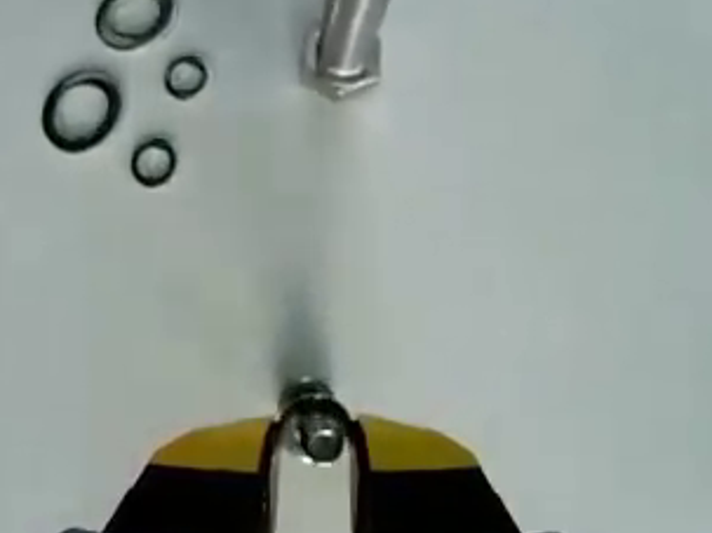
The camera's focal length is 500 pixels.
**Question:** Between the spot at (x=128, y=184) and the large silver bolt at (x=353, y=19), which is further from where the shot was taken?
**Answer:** the spot at (x=128, y=184)

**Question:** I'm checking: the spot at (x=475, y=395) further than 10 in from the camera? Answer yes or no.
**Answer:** no

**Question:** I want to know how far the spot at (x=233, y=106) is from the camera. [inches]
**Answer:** about 6.9 in

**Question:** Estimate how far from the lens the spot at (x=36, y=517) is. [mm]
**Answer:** about 145 mm

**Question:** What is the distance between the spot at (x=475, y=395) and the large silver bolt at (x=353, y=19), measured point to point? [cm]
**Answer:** about 13.7 cm

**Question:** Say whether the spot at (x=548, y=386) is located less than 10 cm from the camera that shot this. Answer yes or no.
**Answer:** no

